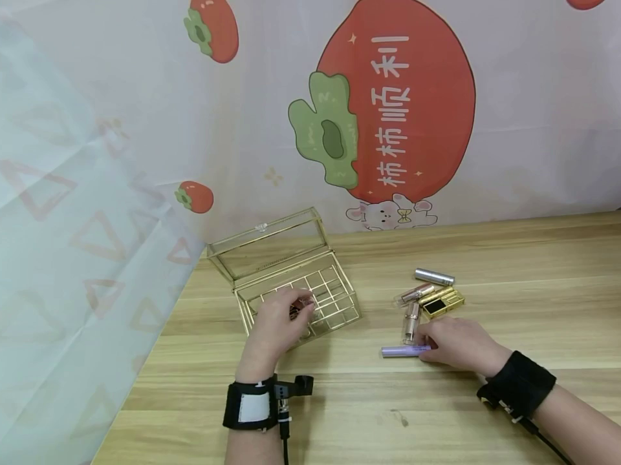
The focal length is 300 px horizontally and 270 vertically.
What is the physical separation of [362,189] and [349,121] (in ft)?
0.600

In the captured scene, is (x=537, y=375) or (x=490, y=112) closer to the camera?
(x=537, y=375)

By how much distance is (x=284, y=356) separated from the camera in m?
0.536

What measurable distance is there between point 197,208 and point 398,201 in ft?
1.365

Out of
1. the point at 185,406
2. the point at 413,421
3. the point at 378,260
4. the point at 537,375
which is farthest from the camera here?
the point at 378,260

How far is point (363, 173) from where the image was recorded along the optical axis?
0.615 m

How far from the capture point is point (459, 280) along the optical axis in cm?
55.6

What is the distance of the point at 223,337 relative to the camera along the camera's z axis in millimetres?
611

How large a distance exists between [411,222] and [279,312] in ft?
1.314

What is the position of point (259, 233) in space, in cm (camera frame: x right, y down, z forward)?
(-7.9, 0.1, 50.0)

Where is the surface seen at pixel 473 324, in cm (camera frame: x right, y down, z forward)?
(24.0, 15.1, 42.1)

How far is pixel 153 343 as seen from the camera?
25.25 inches

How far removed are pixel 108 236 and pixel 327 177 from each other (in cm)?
41.6

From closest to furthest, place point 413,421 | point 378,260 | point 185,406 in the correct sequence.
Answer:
1. point 413,421
2. point 185,406
3. point 378,260

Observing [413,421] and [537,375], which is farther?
[413,421]

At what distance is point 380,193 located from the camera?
63.5 centimetres

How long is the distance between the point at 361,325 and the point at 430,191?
12.70 inches

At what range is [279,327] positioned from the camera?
430 mm

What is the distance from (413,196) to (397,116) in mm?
188

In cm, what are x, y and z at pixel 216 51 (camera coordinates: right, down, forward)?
(-12.7, -27.9, 44.1)

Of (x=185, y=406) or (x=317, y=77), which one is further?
(x=185, y=406)

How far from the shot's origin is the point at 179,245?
76.3 centimetres

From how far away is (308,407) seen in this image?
471 millimetres
